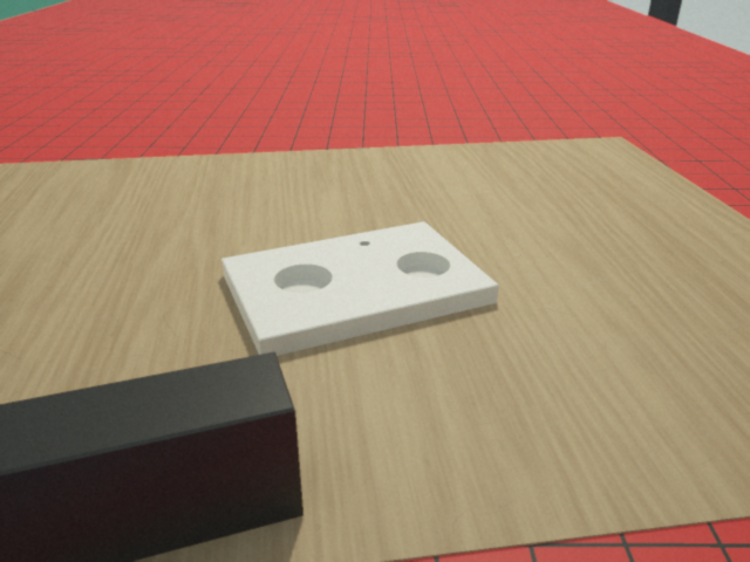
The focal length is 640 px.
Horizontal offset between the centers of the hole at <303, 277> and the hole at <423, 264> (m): 0.054 metres
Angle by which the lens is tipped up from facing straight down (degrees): 60°
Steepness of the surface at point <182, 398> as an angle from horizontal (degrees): 0°
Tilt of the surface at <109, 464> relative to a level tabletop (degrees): 90°
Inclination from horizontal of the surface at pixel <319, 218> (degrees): 0°
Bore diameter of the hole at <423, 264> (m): 0.024 metres
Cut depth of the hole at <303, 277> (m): 0.008 metres
